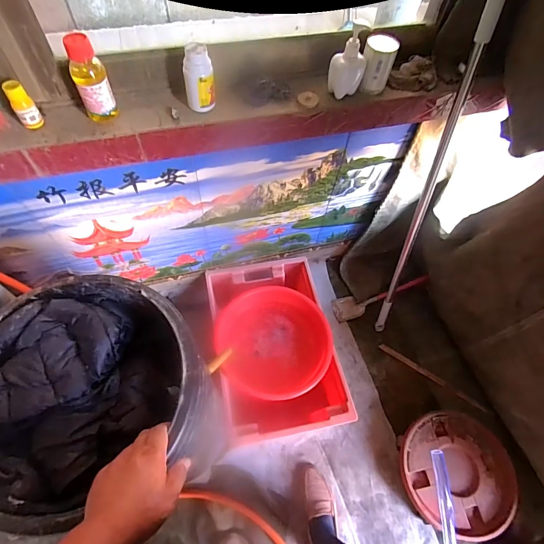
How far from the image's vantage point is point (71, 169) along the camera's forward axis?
2.271ft

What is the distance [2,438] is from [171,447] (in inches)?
8.16

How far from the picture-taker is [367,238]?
132.0 cm

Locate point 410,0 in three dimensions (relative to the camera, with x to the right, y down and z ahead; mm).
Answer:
(640, -1257, 1625)

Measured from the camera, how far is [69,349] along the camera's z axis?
0.500 meters

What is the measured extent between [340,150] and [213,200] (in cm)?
35.9

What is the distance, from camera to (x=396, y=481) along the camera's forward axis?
109.9 centimetres

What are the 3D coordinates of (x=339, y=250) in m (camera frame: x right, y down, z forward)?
(0.263, -0.084, 1.362)

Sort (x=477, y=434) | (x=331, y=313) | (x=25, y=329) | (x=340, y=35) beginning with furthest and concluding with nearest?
(x=331, y=313), (x=477, y=434), (x=340, y=35), (x=25, y=329)

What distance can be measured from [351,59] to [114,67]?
0.444 m

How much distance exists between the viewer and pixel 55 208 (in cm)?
81.9

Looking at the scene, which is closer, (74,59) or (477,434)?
(74,59)

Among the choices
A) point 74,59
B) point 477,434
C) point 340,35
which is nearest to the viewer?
point 74,59

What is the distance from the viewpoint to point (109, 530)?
0.340 m

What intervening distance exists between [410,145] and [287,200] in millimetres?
366

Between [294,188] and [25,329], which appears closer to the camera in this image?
[25,329]

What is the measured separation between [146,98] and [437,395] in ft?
4.062

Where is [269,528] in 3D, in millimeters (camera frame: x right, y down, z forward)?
(-8, 761, 1040)

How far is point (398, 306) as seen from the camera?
136.7 cm

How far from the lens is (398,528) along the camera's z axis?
104.9 cm

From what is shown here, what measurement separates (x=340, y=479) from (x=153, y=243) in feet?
3.083

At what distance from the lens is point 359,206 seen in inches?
45.40
